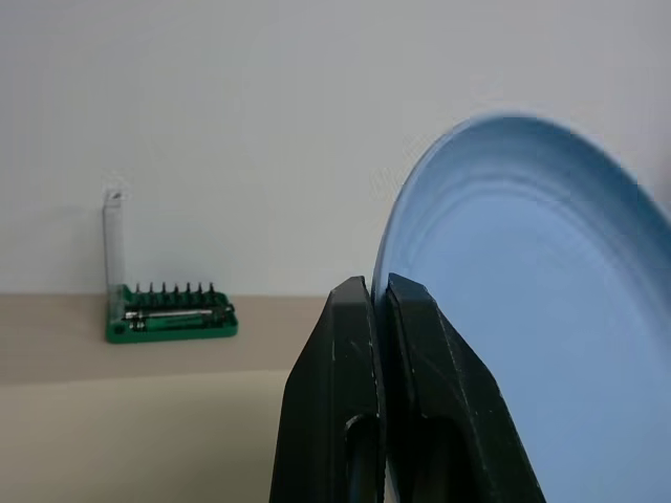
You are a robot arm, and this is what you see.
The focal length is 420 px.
Depth of the point at (549,247) minus depth of the point at (466,346)? 102 millimeters
What's the z-distance of the point at (515,140) from the camera? 165 millimeters
Between the point at (515,140) and the point at (468,253), how far is it? 54 millimeters
Along the viewing direction, how far away is the point at (494,235)? 156 millimeters
